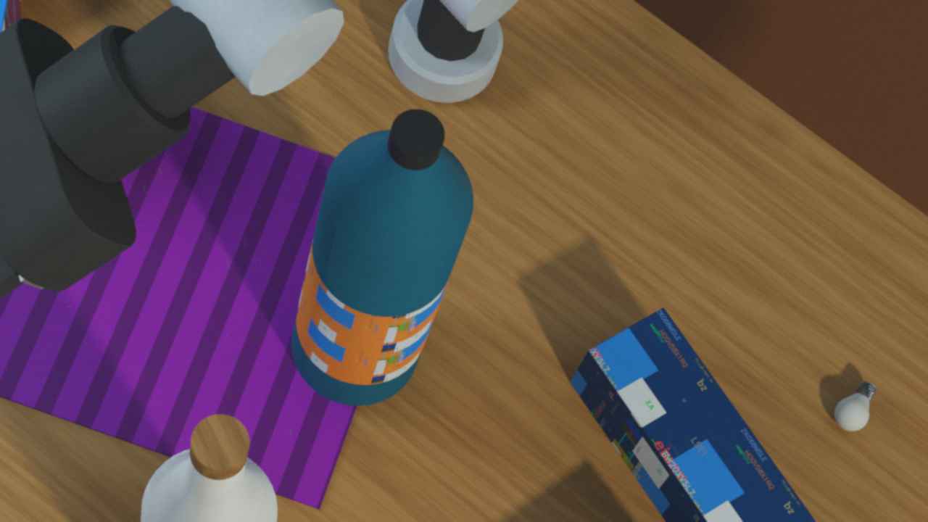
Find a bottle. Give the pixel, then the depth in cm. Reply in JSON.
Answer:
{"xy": [380, 260], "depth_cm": 117.9}

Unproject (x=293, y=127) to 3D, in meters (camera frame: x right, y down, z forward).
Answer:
(-0.122, -0.096, 1.473)

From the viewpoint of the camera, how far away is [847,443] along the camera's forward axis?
4.719ft

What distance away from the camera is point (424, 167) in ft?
3.73

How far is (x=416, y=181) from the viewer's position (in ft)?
3.76

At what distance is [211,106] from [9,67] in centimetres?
40.1

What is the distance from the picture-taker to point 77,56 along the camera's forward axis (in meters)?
1.05

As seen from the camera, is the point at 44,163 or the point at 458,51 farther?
the point at 458,51

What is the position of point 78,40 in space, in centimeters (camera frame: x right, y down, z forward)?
(-27.7, -15.8, 147.4)

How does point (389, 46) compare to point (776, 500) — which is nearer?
point (776, 500)

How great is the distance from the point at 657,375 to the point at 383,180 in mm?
305

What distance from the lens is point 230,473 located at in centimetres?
105.4

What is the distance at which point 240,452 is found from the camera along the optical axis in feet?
3.44

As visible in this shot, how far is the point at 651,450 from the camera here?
53.42 inches

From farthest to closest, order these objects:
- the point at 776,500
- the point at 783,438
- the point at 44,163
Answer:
the point at 783,438
the point at 776,500
the point at 44,163

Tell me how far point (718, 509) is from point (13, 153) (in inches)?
20.99

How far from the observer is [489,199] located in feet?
4.83

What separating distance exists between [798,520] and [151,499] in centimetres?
44.3
